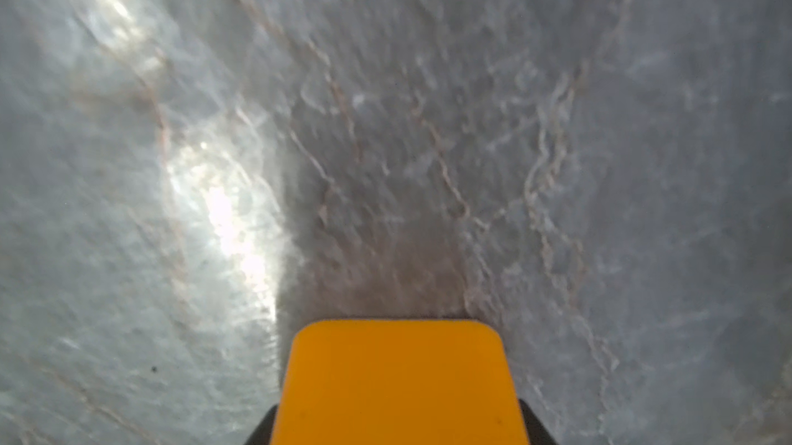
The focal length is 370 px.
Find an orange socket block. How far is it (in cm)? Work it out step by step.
Location: (399, 419)
Edges: (272, 433), (526, 433)
Size in the image = 526 − 272 = 254 px
Actual size ≈ 4.6 cm
Distance from the camera = focal length × actual size ÷ size in the image = 370 × 4.6 ÷ 254 = 6.7 cm
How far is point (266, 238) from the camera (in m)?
0.07
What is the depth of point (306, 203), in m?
0.07
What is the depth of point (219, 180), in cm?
6.6
